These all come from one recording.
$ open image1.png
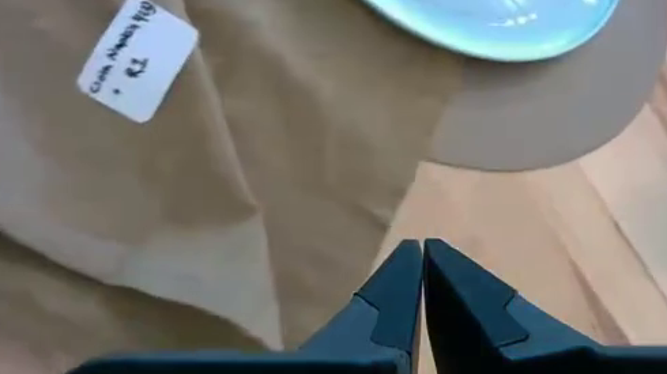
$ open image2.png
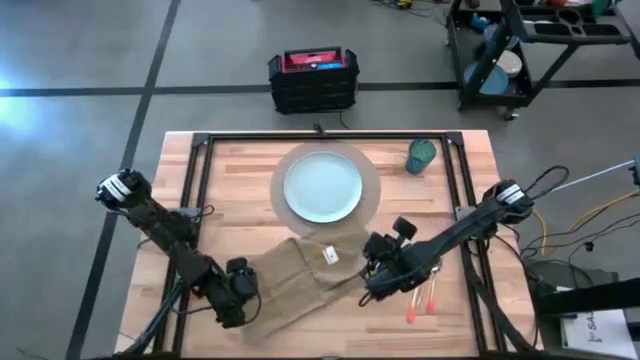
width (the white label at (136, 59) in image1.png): 37 millimetres
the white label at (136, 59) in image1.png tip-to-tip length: 56 millimetres
